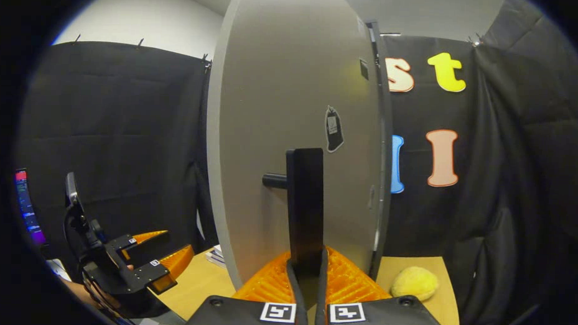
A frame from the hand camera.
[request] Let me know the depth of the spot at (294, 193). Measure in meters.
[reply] 0.115
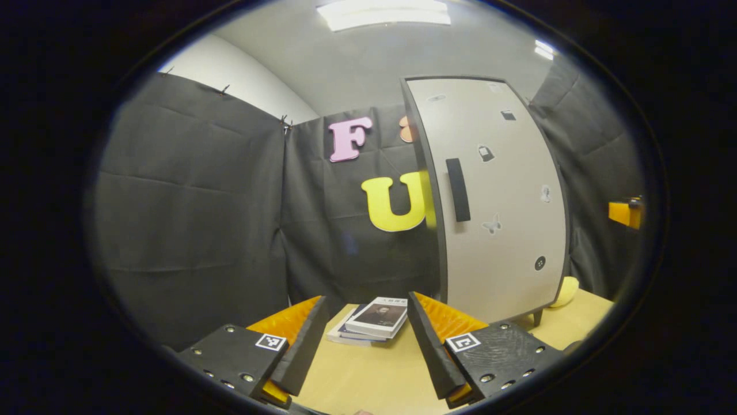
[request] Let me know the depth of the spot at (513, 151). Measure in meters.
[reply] 0.364
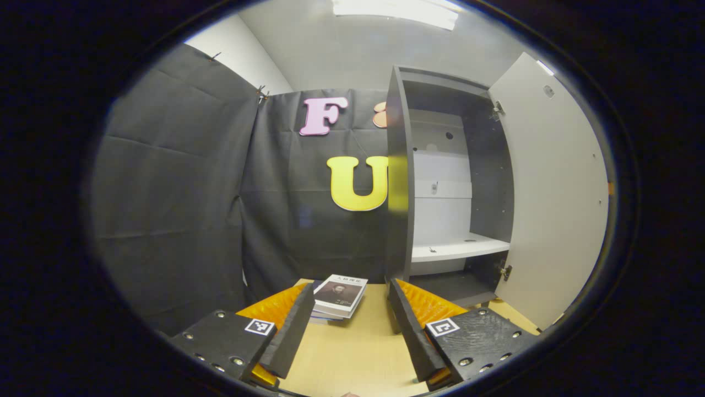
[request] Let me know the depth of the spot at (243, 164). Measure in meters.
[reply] 0.935
